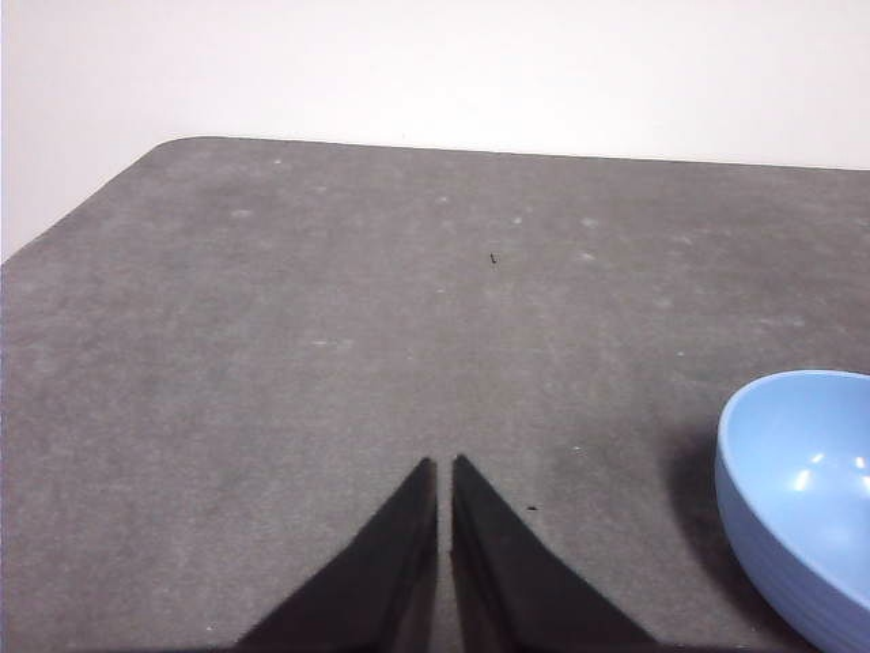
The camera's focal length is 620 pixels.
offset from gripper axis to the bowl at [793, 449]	right: 15.7 cm, down: 8.0 cm
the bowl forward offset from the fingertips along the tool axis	14.1 cm
